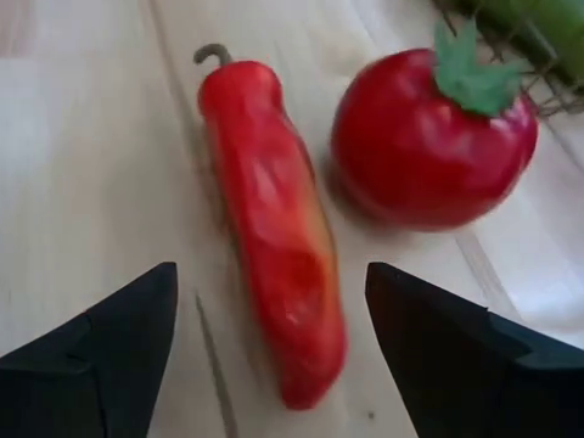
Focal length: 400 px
**The long red pepper narrower than 1 cm?
1) Yes 2) No**
2

**In the camera view, which way is the long red pepper from the tomato at [432, 158]: left or right?
1) left 2) right**
1

